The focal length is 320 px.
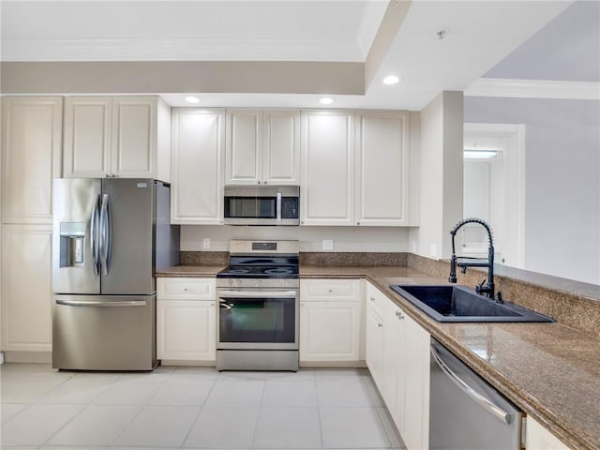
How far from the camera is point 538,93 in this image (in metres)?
3.36

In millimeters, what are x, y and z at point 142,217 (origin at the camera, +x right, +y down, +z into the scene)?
(-1365, -61, 2807)

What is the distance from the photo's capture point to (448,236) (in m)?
2.70

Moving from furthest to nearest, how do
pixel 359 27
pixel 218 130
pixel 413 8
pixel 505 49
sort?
pixel 218 130
pixel 359 27
pixel 505 49
pixel 413 8

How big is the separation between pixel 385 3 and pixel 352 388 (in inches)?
109

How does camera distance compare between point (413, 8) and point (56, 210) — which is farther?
point (56, 210)

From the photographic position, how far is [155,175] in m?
2.91

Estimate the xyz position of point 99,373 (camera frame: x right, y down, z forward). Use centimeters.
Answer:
(-175, 130, 285)

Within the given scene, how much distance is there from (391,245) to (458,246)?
0.68 m

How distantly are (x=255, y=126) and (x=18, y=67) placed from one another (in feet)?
7.06

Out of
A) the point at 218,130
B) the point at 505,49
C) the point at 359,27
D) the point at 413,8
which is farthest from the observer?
the point at 218,130

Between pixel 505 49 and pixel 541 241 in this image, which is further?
pixel 541 241

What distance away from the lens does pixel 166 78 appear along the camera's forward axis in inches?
112

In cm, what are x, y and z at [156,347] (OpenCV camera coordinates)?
(-129, 110, 292)

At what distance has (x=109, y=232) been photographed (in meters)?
2.78

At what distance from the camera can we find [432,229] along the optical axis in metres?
2.86

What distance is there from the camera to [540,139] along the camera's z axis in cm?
337

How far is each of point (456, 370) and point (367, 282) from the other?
1.62m

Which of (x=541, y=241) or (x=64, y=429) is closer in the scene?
(x=64, y=429)

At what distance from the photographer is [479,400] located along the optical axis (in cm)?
104

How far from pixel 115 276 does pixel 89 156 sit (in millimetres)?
1139

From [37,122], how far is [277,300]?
2737 millimetres

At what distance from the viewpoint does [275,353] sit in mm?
2873
